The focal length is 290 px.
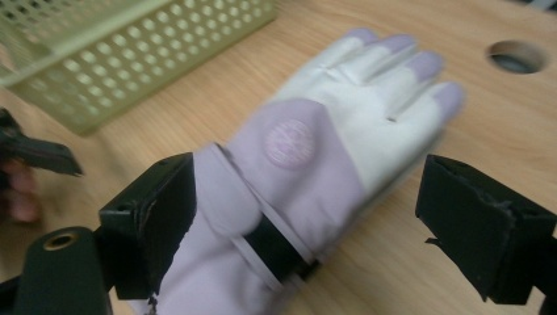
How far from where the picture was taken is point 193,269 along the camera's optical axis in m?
0.16

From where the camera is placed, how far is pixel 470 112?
250 mm

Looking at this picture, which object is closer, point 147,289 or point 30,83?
point 147,289

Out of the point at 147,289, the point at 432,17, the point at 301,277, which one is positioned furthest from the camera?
the point at 432,17

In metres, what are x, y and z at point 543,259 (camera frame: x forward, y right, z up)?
(0.062, 0.058, -0.022)

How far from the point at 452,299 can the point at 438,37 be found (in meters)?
0.26

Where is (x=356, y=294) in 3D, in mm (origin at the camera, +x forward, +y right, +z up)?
(186, 51, -90)

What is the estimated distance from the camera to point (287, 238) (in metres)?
0.15

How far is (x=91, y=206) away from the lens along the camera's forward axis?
0.810ft

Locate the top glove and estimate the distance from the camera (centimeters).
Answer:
[340, 124], 17.2 centimeters

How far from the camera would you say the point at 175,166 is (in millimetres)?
84

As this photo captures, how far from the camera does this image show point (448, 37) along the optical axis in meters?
0.30

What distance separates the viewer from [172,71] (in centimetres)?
31.0

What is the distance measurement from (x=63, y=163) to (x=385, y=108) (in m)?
0.22

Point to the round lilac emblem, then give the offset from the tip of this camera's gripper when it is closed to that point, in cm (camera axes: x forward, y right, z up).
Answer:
(290, 141), offset (4.9, -0.2, 1.6)

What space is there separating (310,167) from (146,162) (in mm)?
175

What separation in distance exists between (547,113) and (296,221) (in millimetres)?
244

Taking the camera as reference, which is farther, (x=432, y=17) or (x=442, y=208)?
(x=432, y=17)

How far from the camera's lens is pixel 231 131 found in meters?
0.27
